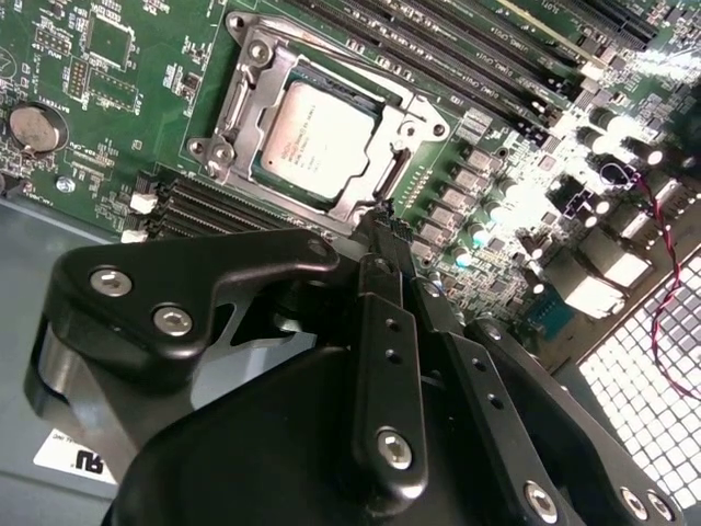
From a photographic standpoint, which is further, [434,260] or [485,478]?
[434,260]

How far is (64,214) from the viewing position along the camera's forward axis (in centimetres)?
21.6

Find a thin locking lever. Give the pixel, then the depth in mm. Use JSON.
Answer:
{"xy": [328, 45], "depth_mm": 173}

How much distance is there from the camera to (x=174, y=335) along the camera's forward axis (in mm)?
69

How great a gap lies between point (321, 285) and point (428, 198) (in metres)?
0.12

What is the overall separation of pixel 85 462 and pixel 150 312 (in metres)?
0.10

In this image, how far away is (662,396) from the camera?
0.17 meters

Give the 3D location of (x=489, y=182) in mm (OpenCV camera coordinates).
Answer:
(67, -37, 206)

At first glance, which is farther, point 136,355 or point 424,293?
point 424,293

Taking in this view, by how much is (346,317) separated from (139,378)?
4.7 cm

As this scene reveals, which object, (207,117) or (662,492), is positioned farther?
(207,117)

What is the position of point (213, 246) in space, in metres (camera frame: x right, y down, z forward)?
(-0.029, -0.003, 0.093)

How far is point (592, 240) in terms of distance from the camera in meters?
0.21

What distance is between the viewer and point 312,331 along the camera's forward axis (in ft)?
0.36

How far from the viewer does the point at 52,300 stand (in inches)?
2.74

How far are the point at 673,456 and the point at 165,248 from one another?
0.19 meters

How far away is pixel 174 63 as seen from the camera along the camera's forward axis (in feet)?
0.59

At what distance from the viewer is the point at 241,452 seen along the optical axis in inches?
2.40

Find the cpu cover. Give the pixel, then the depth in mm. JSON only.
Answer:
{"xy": [243, 101], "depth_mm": 182}
